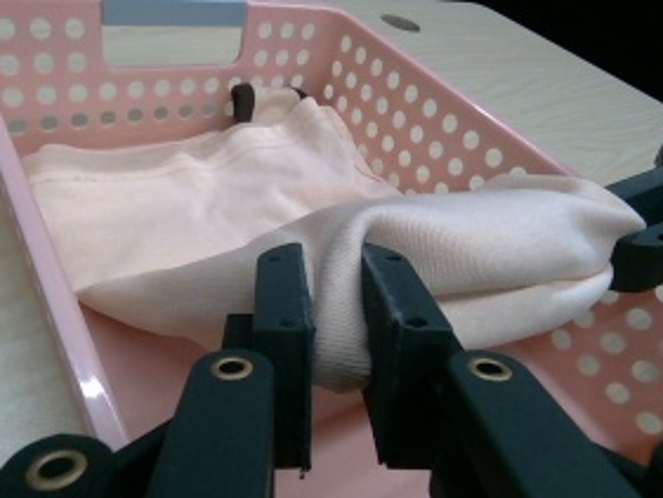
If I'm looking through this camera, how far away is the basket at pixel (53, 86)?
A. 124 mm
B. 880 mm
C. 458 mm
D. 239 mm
D

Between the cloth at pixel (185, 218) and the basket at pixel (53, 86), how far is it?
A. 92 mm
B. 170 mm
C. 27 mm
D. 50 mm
A

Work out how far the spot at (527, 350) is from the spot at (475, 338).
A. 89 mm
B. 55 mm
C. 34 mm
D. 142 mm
D

